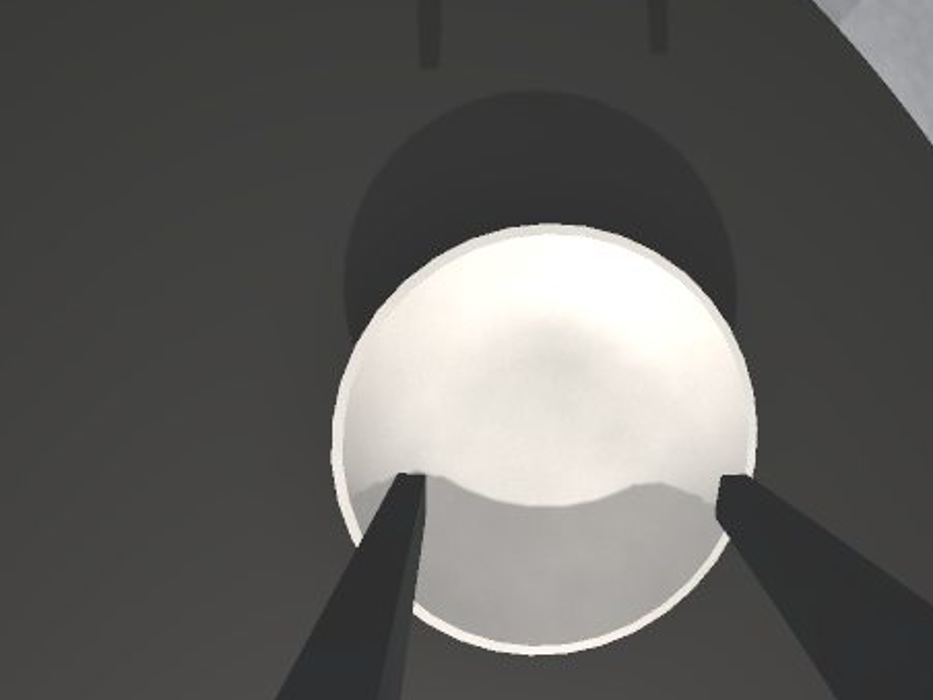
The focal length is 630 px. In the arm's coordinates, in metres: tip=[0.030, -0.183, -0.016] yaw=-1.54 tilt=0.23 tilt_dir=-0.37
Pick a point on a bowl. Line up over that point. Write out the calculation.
Bowl: pixel (548, 434)
Where the gripper would land: (526, 456)
Gap right in the image ~ 0.006 m
Gap up in the image ~ 0.007 m
Image right, in the arm's axes = (cos(yaw), sin(yaw)) = (cos(-1.54), sin(-1.54)) = (0.031, -1.000)
Image up, in the arm's axes = (-sin(yaw), cos(yaw)) = (1.000, 0.031)
Move = gap right * image right + gap up * image up = 0.006 * (0.031, -1.000) + 0.007 * (1.000, 0.031) = (0.007, -0.006) m
Goal = tip + move = (0.030, -0.183) + (0.007, -0.006) = (0.037, -0.189) m
Distance to move = sqrt(0.007**2 + (-0.006)**2) = 0.009 m
Already lined up (within 0.02 m)? 0.009 < 0.02, so yes
